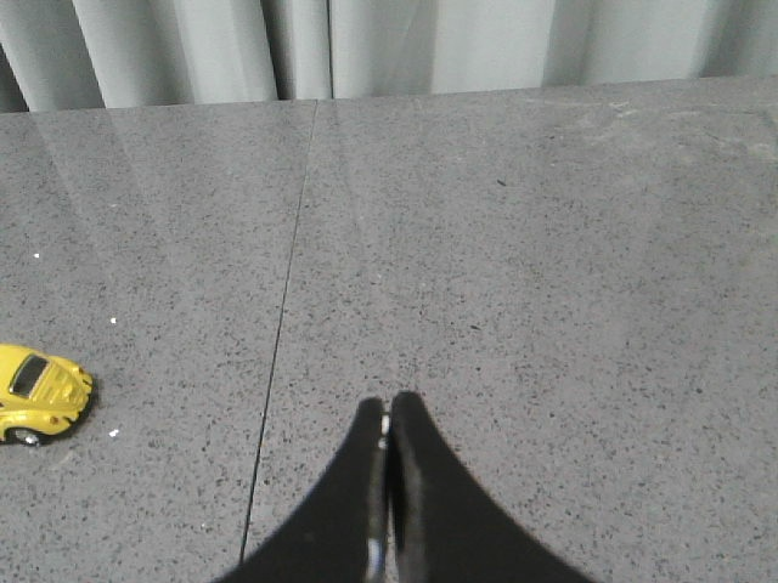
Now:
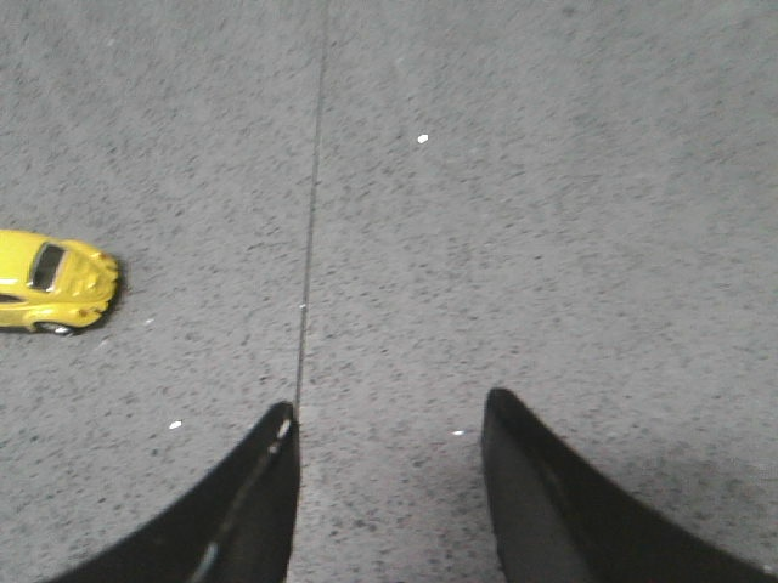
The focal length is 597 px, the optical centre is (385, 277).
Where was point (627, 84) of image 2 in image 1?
[550, 234]
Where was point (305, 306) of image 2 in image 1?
[265, 414]
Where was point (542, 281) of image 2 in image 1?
[482, 388]
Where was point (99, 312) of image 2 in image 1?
[69, 421]
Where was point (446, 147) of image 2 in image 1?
[399, 282]
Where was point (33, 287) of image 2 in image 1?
[12, 392]
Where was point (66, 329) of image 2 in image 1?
[35, 439]
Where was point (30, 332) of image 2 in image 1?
[2, 441]
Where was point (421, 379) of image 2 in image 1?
hidden
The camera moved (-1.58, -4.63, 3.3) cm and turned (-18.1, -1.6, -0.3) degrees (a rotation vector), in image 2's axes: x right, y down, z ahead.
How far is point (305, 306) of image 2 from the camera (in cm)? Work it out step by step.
In image 1: (265, 414)
Lens distortion: small
With the camera's turn undone = (265, 414) rotated by (18.1, 1.6, 0.3) degrees = (285, 222)
Shift in y = 222 − 306 = -84 px
Pixels from centre = 222 − 277 = -55 px
Depth = (focal length × move down − pixels from centre × move ahead) / shift = (597 × (-4.63) − (-55) × 3.3) / (-84) = (-2764.11 − (-181.5)) / (-84) = -2582.61 / (-84) = 30.7 cm
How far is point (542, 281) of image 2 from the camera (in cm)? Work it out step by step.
In image 1: (482, 388)
Lens distortion: small
With the camera's turn undone = (482, 388) rotated by (18.1, 1.6, 0.3) degrees = (498, 198)
Shift in y = 198 − 281 = -83 px
Pixels from centre = 198 − 277 = -79 px
Depth = (focal length × move down − pixels from centre × move ahead) / shift = (597 × (-4.63) − (-79) × 3.3) / (-83) = (-2764.11 − (-260.7)) / (-83) = -2503.41 / (-83) = 30.2 cm
